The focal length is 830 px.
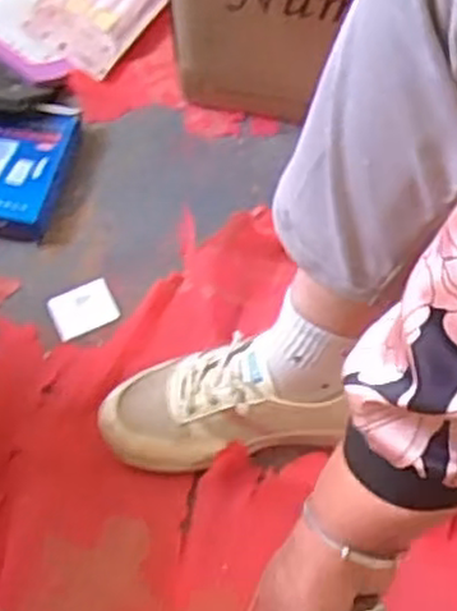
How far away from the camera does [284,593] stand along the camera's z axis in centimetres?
47.3

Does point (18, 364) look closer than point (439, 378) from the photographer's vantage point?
No

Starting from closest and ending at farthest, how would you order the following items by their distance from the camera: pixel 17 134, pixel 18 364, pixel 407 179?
pixel 407 179, pixel 18 364, pixel 17 134

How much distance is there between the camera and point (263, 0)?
72.3 cm

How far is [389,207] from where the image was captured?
1.481ft

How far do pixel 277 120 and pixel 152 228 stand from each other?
0.18 meters

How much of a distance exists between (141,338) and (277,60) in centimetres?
28.5

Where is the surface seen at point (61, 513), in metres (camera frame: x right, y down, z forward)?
(-0.134, 0.167, 0.659)

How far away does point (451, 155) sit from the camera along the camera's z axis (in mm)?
405

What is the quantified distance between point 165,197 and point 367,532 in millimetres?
470

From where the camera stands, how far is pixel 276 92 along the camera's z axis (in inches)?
31.91

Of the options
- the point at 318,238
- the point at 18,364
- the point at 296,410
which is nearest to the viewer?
the point at 318,238

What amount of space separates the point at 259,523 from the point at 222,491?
41 millimetres

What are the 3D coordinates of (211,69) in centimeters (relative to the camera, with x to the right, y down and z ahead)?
(-1.7, -22.6, 79.8)

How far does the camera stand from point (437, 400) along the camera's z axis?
1.204 feet

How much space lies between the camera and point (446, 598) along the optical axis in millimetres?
609

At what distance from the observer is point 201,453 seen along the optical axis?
0.66m

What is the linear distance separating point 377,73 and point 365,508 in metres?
0.22

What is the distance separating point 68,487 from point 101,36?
49.9 centimetres

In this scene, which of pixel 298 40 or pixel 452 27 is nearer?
pixel 452 27

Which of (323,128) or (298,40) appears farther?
(298,40)

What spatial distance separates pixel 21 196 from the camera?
79.1 centimetres

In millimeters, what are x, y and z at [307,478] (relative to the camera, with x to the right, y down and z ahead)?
(59, 131, 632)
